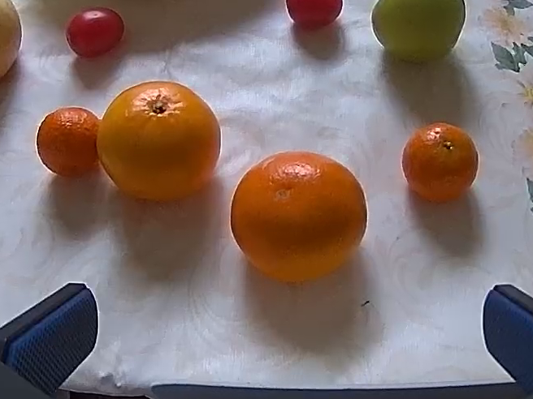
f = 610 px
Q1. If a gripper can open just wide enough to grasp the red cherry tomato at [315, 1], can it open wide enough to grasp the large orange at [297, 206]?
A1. No

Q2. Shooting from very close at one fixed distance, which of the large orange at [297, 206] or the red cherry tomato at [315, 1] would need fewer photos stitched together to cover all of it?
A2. The red cherry tomato

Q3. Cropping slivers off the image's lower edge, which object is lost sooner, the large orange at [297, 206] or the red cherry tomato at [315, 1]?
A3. The large orange

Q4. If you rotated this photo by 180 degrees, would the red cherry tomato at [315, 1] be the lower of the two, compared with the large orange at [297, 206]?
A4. Yes

